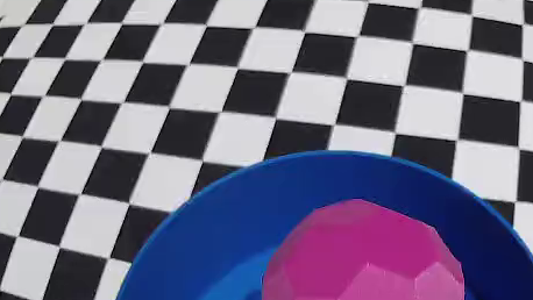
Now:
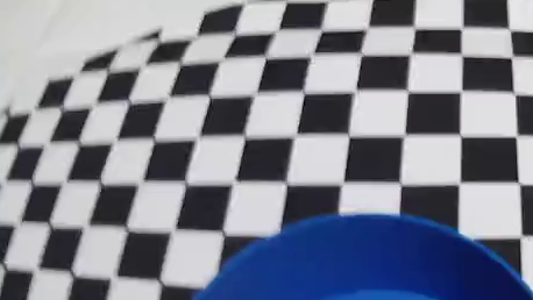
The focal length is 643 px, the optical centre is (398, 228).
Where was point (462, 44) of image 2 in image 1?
[473, 5]
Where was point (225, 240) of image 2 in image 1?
[202, 167]
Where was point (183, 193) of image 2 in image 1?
[164, 116]
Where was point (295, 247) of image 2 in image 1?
[282, 177]
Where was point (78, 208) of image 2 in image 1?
[55, 121]
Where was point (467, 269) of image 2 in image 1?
[461, 222]
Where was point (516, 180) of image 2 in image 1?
[515, 145]
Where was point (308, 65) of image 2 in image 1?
[312, 6]
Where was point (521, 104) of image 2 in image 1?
[528, 70]
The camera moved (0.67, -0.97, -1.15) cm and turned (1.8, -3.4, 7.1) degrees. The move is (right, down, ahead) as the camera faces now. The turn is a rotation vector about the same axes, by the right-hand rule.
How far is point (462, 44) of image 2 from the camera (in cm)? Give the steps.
Same point in image 1: (473, 5)
Lens distortion: too large to triangulate
Depth ~ 24.8 cm
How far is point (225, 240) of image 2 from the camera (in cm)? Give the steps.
Same point in image 1: (202, 167)
Lens distortion: too large to triangulate
Depth ~ 21.3 cm
